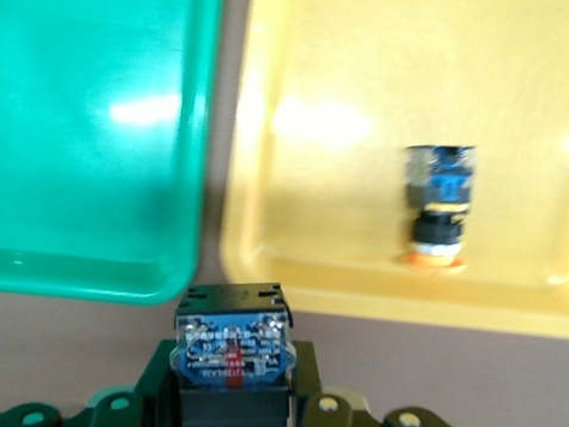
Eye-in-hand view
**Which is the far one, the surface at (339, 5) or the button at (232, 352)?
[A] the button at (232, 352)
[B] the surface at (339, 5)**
B

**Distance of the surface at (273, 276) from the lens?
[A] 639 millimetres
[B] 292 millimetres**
B

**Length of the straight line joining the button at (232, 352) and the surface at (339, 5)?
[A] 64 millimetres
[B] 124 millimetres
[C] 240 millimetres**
C

